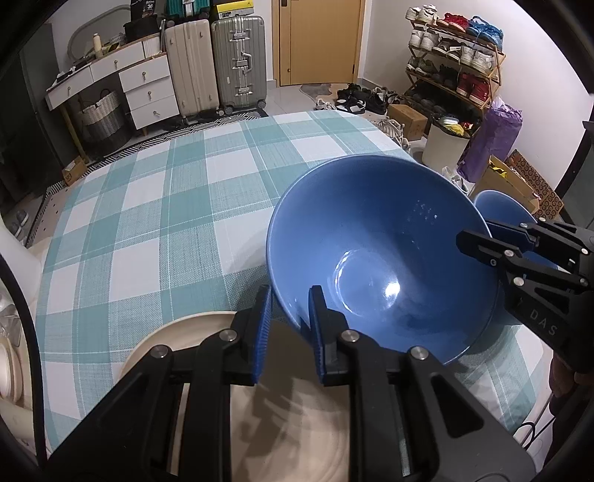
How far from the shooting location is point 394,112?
1511mm

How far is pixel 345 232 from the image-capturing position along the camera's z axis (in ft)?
0.726

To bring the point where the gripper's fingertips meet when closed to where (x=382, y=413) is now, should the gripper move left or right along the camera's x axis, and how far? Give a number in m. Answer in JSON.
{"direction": "right", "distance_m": 0.024}

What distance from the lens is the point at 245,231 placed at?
305 mm

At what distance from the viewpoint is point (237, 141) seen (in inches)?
17.81

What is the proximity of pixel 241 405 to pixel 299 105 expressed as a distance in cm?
225.2

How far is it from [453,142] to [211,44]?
187.3 cm

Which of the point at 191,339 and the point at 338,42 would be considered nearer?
the point at 191,339

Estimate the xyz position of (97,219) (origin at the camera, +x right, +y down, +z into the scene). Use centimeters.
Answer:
(-36.8, -2.2, 31.2)

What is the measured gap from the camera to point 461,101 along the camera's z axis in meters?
1.219

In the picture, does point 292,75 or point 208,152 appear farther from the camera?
point 292,75

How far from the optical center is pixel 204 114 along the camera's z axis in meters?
1.690

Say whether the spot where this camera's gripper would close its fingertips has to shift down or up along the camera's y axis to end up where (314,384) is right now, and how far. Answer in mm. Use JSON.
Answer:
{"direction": "down", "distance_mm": 106}

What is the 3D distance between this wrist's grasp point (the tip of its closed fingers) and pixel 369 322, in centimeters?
9.9

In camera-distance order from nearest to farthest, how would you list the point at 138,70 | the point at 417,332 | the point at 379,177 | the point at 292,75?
1. the point at 417,332
2. the point at 379,177
3. the point at 138,70
4. the point at 292,75

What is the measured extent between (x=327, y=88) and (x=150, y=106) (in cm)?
200.4

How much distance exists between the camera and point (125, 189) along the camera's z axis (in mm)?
361

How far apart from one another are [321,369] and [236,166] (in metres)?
0.385

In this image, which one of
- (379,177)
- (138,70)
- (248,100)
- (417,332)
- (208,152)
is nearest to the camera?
(417,332)

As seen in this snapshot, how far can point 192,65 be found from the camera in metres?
1.304

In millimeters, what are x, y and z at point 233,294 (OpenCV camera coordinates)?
(-67, 72, 249)

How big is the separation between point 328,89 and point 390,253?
2742mm

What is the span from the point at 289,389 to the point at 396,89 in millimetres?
2892

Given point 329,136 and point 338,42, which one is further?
point 338,42

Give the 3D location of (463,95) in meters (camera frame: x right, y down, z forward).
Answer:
(1.251, -0.986, 1.059)

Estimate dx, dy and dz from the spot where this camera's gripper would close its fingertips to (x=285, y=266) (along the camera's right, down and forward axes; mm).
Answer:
(-4, -11, 23)

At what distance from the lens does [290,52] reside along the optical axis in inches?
79.40
